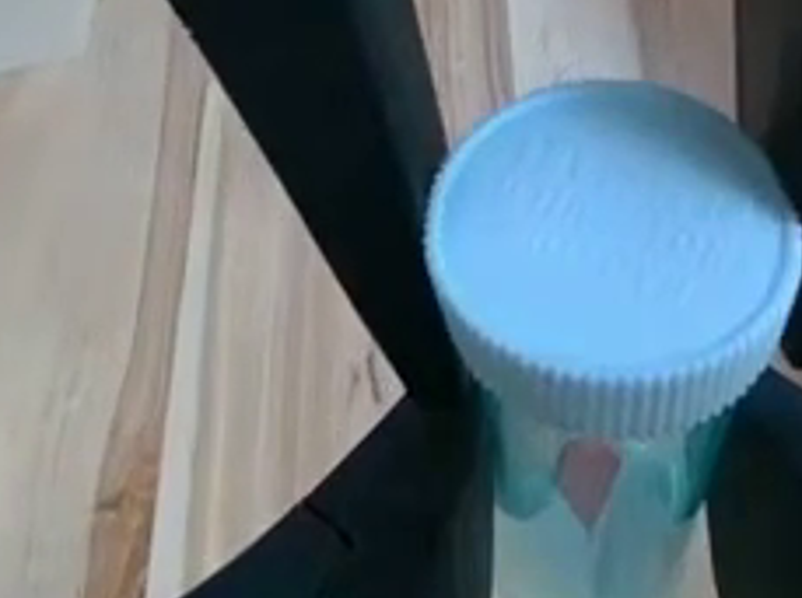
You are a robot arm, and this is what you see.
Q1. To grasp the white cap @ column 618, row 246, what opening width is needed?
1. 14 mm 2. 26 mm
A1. 2

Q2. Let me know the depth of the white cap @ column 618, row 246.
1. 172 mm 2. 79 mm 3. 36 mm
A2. 2

